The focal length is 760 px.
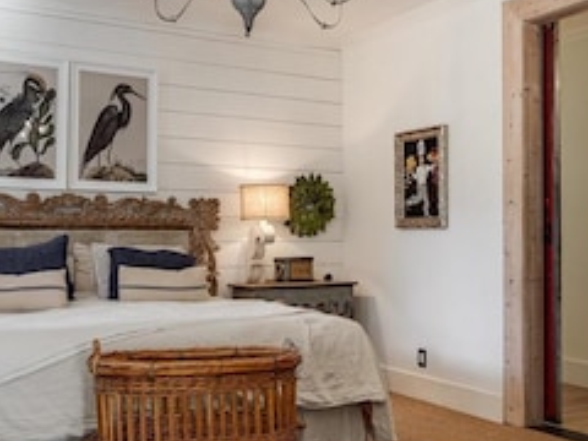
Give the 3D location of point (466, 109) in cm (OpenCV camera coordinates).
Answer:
(110, -71, 491)

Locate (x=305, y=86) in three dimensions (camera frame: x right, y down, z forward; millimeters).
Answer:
(79, -1029, 5927)

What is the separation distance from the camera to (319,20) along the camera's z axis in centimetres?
509

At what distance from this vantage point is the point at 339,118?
6.07 metres

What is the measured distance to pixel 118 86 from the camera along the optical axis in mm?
5176

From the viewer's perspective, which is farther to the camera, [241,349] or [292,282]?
[292,282]

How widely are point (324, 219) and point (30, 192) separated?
7.09 ft

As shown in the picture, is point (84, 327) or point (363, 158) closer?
point (84, 327)

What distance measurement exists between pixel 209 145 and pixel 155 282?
148 cm

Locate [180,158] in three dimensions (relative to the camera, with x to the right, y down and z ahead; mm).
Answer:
(-817, -439, 5394)

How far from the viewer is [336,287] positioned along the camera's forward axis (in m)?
5.45

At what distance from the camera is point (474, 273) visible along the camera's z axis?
15.8 ft

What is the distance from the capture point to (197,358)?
8.22ft

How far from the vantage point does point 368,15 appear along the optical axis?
543 centimetres

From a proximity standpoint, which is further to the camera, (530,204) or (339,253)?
(339,253)

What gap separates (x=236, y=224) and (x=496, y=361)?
6.88 feet

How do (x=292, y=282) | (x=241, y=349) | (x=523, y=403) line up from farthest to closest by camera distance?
(x=292, y=282)
(x=523, y=403)
(x=241, y=349)

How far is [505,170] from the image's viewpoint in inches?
180

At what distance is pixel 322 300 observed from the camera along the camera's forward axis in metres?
5.39

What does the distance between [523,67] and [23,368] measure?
3.28 m

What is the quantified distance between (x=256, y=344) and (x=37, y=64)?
2.78 m

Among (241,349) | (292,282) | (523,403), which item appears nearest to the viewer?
(241,349)

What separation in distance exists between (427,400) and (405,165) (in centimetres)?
164
